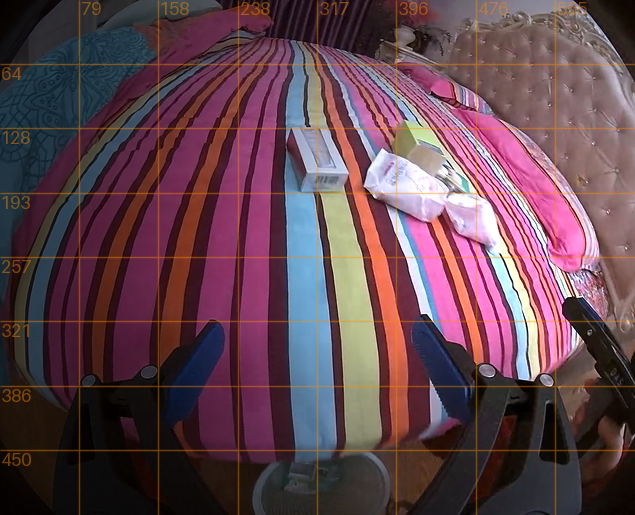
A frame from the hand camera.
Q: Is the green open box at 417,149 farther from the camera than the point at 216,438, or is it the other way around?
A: the green open box at 417,149
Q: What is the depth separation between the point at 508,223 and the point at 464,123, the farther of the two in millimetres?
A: 314 mm
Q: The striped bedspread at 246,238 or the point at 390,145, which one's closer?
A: the striped bedspread at 246,238
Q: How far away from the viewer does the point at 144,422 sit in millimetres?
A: 42 mm
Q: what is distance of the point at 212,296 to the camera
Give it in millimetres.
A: 169 mm
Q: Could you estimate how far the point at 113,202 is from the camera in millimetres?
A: 184 mm
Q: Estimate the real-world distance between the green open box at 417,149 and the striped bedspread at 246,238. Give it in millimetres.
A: 238 mm
